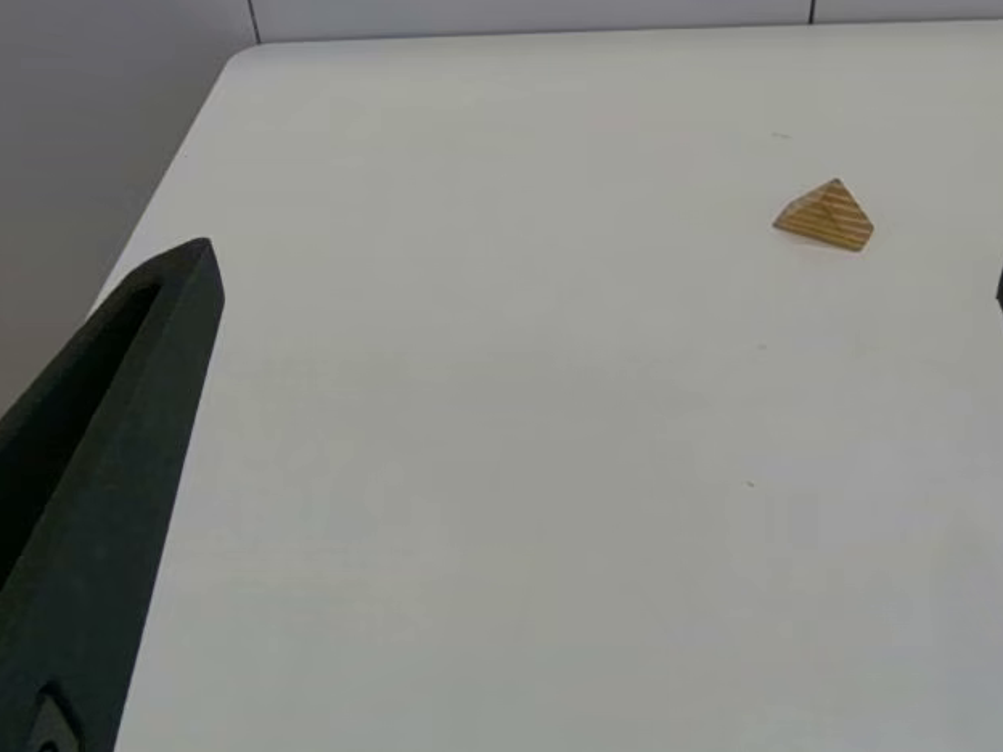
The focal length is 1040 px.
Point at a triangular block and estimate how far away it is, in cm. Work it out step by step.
Pixel: (825, 216)
Endpoints: (794, 199), (870, 222)
Size in the image = √((870 − 794)² + (222 − 199)²) = 79 px
True size ≈ 4.1 cm
Depth = focal length × true size / size in the image = 1040 × 4.1 / 79 = 54.0 cm
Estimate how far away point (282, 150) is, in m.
0.62
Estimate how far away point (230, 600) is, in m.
0.38
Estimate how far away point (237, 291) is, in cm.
51.7
